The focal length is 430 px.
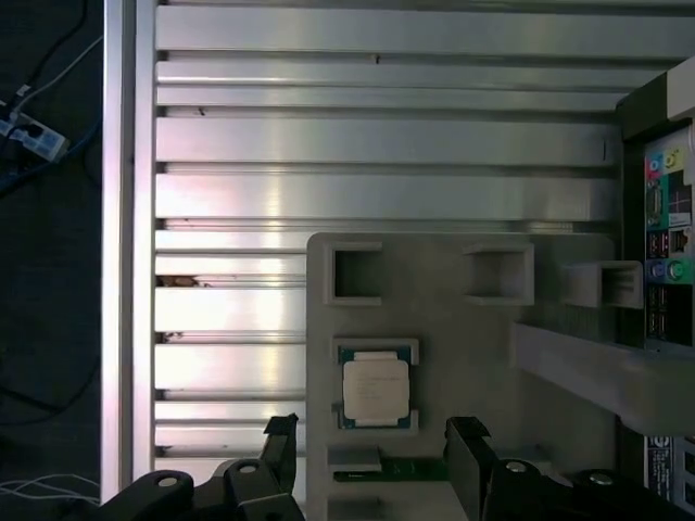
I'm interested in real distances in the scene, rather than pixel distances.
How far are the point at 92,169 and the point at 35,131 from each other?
161 mm

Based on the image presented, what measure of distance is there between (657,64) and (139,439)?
1.496 feet

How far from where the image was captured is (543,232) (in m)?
0.31

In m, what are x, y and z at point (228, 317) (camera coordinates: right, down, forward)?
(-0.083, 0.036, 0.299)

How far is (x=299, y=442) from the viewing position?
29.4 centimetres

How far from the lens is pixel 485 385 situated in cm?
29.7

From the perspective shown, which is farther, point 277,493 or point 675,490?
point 675,490

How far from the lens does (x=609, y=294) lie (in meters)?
0.28

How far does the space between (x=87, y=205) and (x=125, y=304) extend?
96.4 centimetres

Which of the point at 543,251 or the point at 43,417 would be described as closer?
the point at 543,251

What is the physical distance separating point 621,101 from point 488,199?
0.361 feet

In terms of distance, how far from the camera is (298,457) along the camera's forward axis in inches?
11.55

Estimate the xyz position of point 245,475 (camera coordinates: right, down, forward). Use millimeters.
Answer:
(-23, 48, 98)

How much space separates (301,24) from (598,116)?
22.4 centimetres

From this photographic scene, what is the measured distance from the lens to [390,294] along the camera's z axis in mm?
295

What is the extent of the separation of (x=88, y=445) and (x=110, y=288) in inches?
41.19

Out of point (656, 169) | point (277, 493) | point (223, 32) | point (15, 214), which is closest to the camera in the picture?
point (277, 493)

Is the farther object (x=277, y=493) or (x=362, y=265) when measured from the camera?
(x=362, y=265)

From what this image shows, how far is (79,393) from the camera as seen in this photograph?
1093 millimetres

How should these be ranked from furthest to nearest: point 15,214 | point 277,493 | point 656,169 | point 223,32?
point 15,214, point 223,32, point 656,169, point 277,493

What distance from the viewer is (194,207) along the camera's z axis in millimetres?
299

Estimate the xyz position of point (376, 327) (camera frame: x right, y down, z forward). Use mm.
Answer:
(20, 42, 294)

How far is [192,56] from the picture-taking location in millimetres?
301
